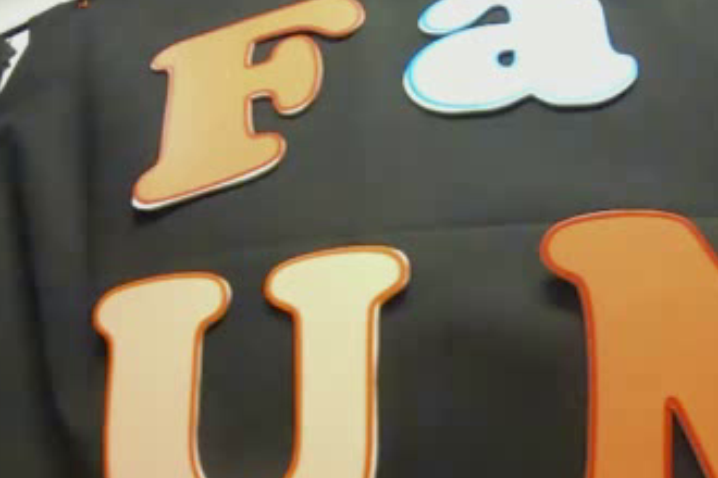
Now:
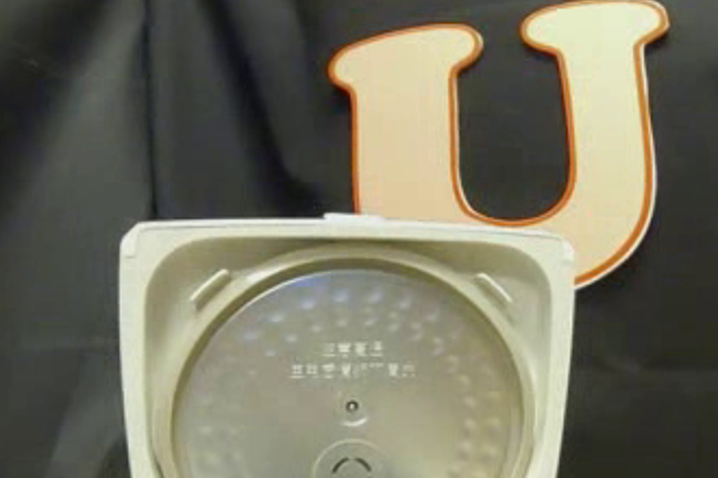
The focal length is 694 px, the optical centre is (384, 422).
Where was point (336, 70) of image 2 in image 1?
[99, 315]
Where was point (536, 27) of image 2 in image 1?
[280, 281]
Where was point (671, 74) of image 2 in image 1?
[405, 336]
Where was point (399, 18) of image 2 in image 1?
[161, 260]
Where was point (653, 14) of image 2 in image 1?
[395, 265]
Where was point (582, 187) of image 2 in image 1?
[304, 466]
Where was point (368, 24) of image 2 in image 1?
[134, 265]
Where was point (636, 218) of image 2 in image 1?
out of view
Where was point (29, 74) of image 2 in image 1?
out of view
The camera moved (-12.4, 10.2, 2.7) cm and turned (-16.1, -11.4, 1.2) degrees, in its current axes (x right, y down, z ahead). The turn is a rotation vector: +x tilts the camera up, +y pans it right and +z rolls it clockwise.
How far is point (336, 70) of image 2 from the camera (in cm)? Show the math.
Same point in image 1: (99, 315)
Lens distortion: too large to triangulate
Depth by eye ≈ 67.8 cm
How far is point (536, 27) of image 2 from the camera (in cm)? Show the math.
Same point in image 1: (280, 281)
Lens distortion: too large to triangulate
Depth by eye ≈ 54.8 cm
